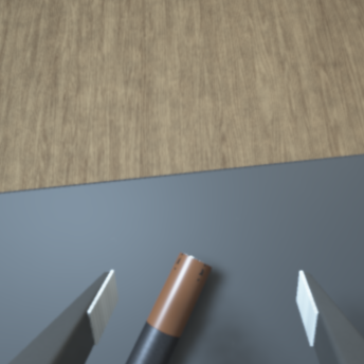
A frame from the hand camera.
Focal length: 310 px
What planar nudge makes the fingers point straight at the battery seen at [163, 327]? 22 mm to the left, 35 mm down
Along the gripper's pointing direction, how far is the fingertip plane from the battery seen at [163, 327]? 15 mm
